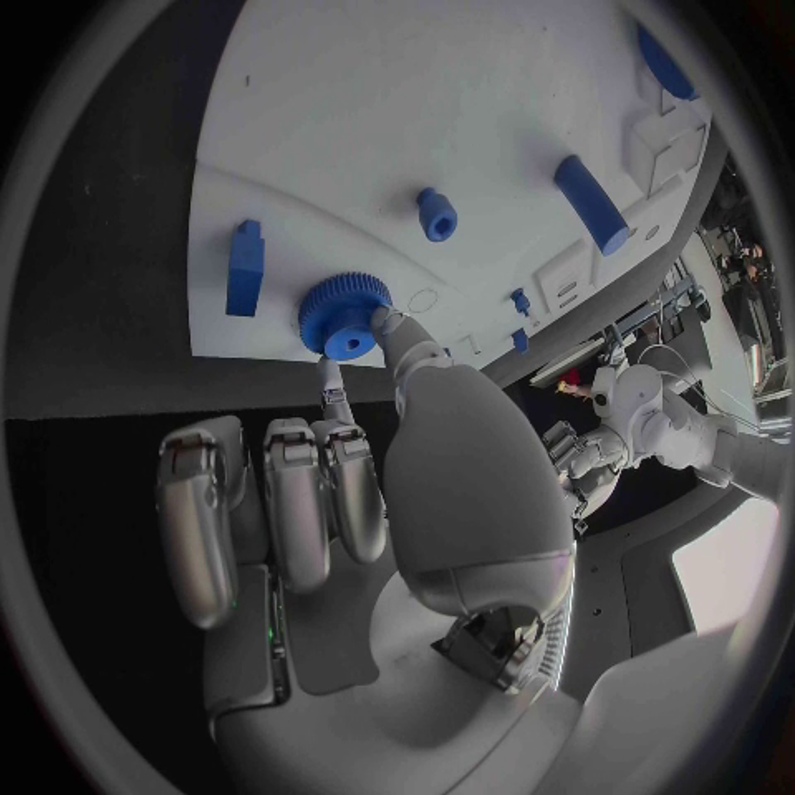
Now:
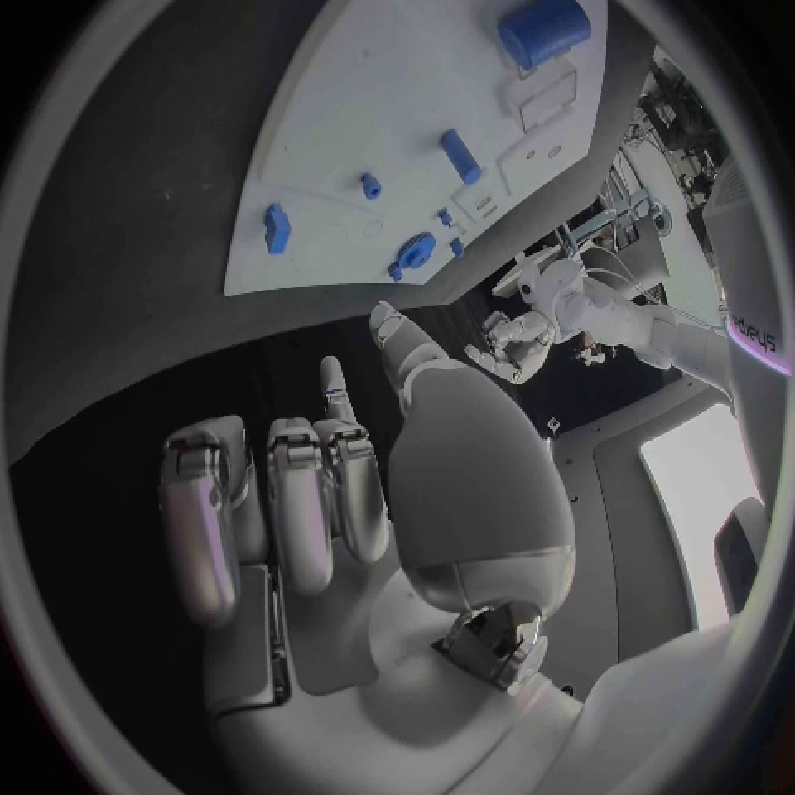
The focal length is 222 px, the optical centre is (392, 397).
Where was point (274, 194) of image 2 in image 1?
[249, 201]
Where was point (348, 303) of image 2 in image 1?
[377, 388]
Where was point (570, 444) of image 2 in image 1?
[597, 551]
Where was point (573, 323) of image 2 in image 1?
[649, 446]
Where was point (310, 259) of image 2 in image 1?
hidden
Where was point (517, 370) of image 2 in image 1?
[581, 503]
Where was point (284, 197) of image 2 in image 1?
[268, 212]
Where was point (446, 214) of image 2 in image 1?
[522, 297]
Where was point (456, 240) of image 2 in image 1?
[520, 331]
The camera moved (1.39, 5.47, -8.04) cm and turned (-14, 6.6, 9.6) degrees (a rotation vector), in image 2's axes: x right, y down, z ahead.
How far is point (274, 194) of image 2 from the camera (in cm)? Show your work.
Match in image 1: (249, 201)
Lens distortion: too large to triangulate
Depth by eye ≈ 11.9 cm
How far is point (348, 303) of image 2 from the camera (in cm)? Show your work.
Match in image 1: (377, 388)
Lens distortion: too large to triangulate
Depth by eye ≈ 36.7 cm
